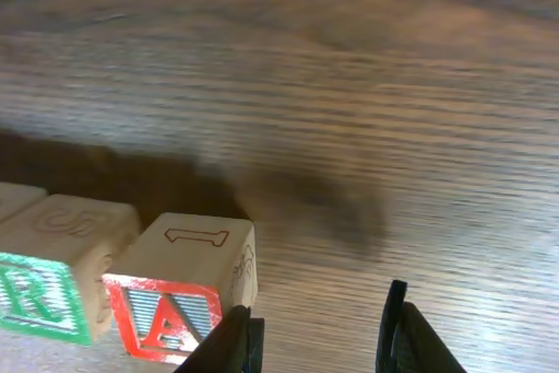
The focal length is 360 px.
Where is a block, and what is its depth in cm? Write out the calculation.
Position in the image: (180, 278)
Edge pixels: (120, 330), (252, 223)
Apparent size = sqrt((252 - 120)**2 + (330 - 223)**2) = 170 px
True size ~ 4.5 cm
Distance = focal length * true size / apparent size = 360 * 4.5 / 170 = 9.5 cm
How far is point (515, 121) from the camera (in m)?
0.084
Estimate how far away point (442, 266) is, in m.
0.105
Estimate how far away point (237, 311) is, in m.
0.084
